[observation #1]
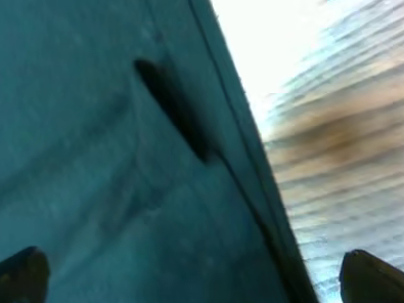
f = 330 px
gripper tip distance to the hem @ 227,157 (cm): 5.8
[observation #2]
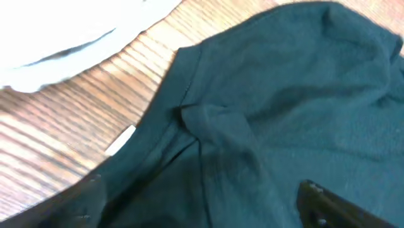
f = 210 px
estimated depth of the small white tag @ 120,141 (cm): 15.3
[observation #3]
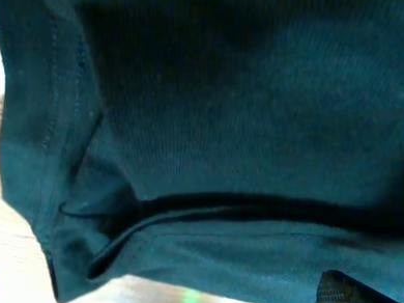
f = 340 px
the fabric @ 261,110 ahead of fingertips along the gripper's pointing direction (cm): 2.6
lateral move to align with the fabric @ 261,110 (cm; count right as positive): 3.1
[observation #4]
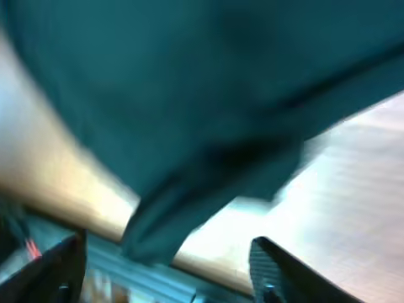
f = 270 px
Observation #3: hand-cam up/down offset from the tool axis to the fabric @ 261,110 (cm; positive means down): -4.2
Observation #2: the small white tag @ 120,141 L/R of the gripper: left
